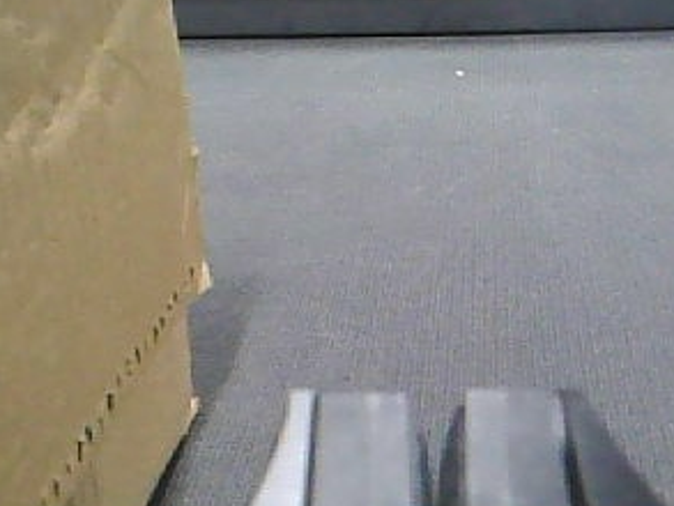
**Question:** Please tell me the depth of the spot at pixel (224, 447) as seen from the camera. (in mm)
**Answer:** 427

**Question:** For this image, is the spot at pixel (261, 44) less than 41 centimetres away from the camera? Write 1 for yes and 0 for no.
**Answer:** 0

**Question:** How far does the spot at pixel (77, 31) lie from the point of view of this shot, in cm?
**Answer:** 29.6

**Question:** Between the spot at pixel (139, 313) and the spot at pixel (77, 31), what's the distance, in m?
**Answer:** 0.098

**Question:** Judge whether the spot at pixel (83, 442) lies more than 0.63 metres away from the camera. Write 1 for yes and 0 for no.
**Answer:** 0

